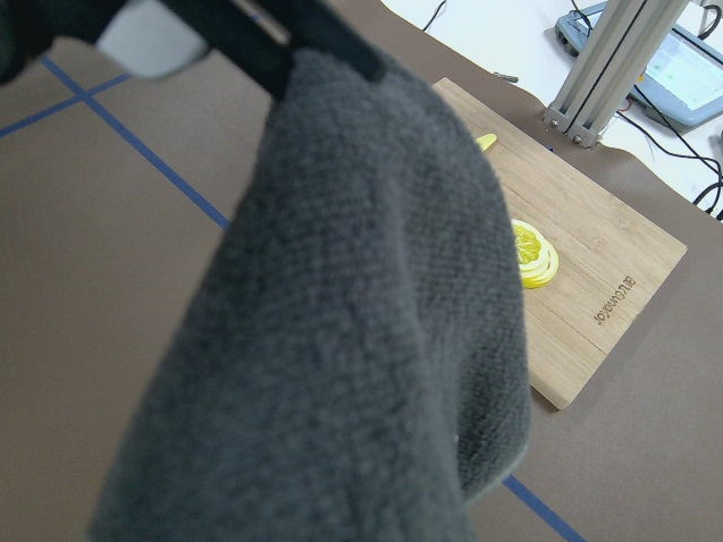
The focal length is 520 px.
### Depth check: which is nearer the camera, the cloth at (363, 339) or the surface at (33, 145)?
The cloth at (363, 339) sits closer.

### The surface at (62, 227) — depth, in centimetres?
Approximately 47.1 centimetres.

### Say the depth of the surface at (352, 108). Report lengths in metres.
Maybe 0.108 metres.

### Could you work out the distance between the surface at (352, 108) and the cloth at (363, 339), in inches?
Straight line: 1.9 inches.

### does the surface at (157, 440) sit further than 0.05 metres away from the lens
yes

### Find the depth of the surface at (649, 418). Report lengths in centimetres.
About 44.0 centimetres.

